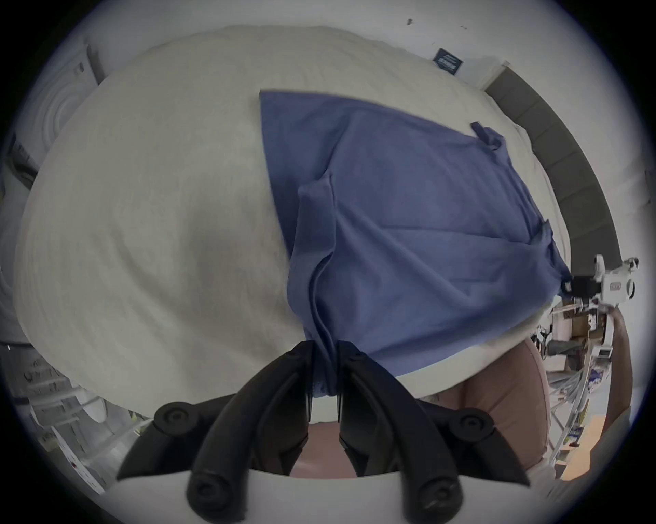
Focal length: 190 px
Tell me the distance from the viewpoint to the spot at pixel (481, 186). Tell me briefly.
Answer: I'd estimate 202 mm.
how far away is the spot at pixel (361, 192) from the camera in this shot
Tell me briefly.
Answer: 165 mm from the camera.
Camera-to-spot at pixel (219, 310) range? Tell me briefly.
Answer: Estimated at 125 mm.
In this picture, how far from the camera is the spot at pixel (171, 271)? Tell me briefly.
Answer: 121 mm.
Under 300 mm from the camera, the spot at pixel (292, 198)?
Answer: Yes
Tell me how far into the scene the spot at pixel (239, 174) sits, measured from the camera. Tell me briefly.
Answer: Estimated at 152 mm.
distance camera the spot at pixel (343, 243)
Tell me briefly.
Answer: I'd say 147 mm.
